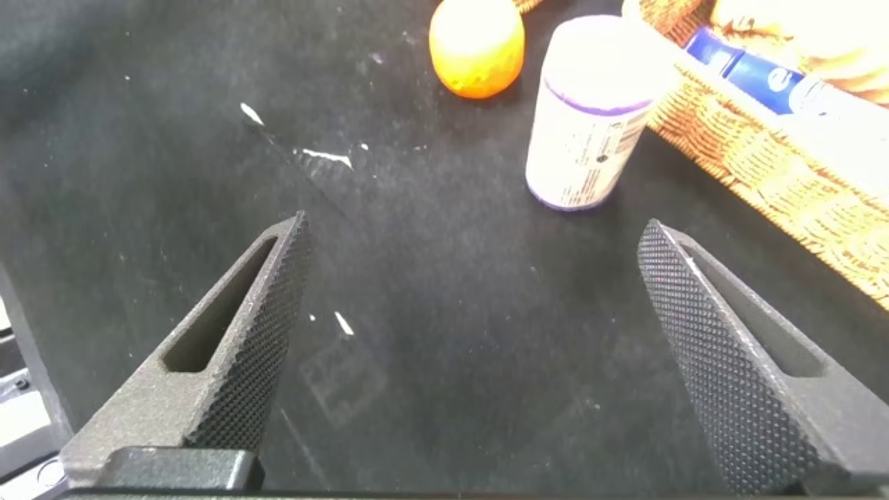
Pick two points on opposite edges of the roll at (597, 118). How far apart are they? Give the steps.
Real size: about 6.1 cm
Opposite edges: (539, 90), (638, 138)
Size in pixels = sqrt((638 - 539)^2 + (138 - 90)^2) = 110 px
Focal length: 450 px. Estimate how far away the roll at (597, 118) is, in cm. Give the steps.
Depth = focal length * real size / size in pixels = 450 * 6.1 / 110 = 25.0 cm
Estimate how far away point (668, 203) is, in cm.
31.6
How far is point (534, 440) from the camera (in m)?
0.271
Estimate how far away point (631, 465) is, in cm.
26.0
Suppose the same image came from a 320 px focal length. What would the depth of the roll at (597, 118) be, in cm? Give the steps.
Depth = focal length * real size / size in pixels = 320 * 6.1 / 110 = 17.7 cm
